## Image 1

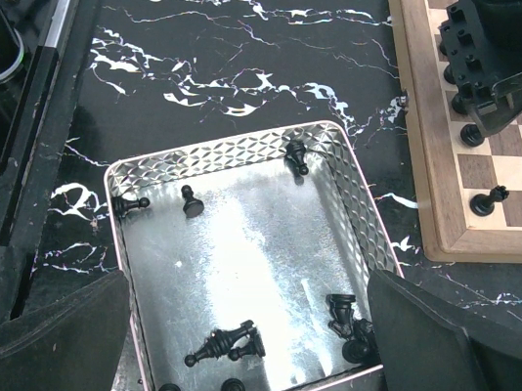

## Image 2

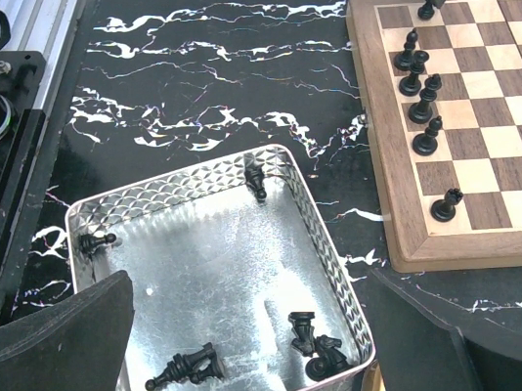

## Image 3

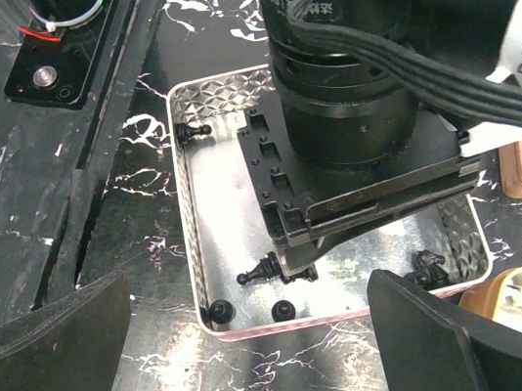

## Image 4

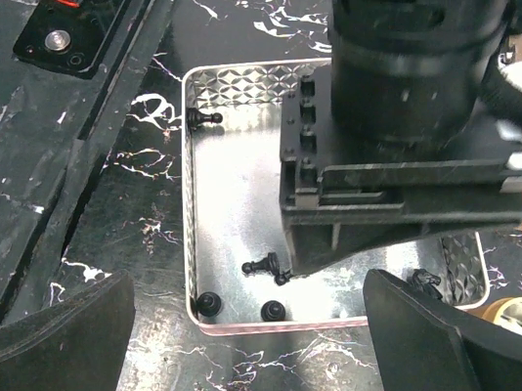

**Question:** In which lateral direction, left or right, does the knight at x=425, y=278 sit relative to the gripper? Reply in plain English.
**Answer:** Right for the knight at x=425, y=278.

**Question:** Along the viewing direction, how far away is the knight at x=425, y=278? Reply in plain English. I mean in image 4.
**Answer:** Looks like 27.1 centimeters.

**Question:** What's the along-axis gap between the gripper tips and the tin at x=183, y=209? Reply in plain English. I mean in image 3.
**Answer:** Around 9.5 centimeters forward.

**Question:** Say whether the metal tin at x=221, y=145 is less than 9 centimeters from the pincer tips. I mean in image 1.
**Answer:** no

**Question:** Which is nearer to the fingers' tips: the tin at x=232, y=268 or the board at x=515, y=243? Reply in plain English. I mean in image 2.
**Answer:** It's the tin that's closer.

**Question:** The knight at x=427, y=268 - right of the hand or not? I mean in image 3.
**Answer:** yes

